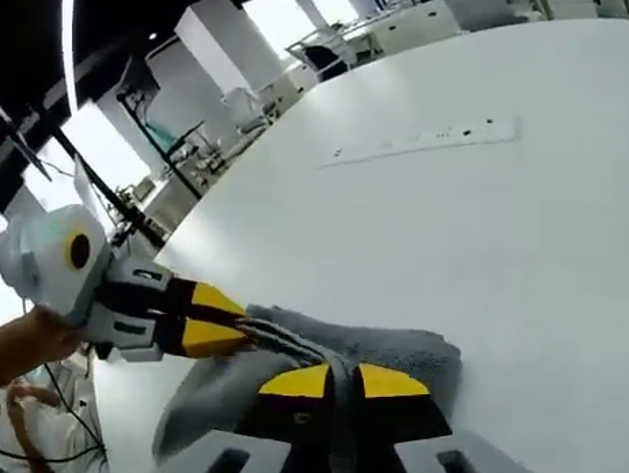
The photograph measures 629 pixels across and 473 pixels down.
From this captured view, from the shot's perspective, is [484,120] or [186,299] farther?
[484,120]

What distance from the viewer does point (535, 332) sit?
0.389 feet

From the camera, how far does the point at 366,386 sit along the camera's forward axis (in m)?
0.085

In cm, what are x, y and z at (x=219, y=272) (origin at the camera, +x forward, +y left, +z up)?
(38.4, 13.3, -4.9)

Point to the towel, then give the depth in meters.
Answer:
(336,343), 0.193 meters

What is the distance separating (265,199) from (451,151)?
0.297 meters

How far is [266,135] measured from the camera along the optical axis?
0.830m

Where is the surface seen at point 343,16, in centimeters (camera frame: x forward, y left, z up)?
(505.3, -52.6, 491.6)

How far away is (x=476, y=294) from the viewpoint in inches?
6.29

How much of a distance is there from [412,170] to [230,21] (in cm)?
476.9

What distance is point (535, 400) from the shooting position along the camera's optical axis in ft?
0.312

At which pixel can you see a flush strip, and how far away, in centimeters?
(417,139), 32.5 centimeters

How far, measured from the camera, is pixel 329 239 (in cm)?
28.9

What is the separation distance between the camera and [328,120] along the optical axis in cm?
57.8

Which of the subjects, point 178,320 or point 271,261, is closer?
point 178,320

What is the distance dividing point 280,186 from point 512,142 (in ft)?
1.135

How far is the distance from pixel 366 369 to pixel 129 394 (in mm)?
413

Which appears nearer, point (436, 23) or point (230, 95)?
point (436, 23)

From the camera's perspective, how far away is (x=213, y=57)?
11.838 ft
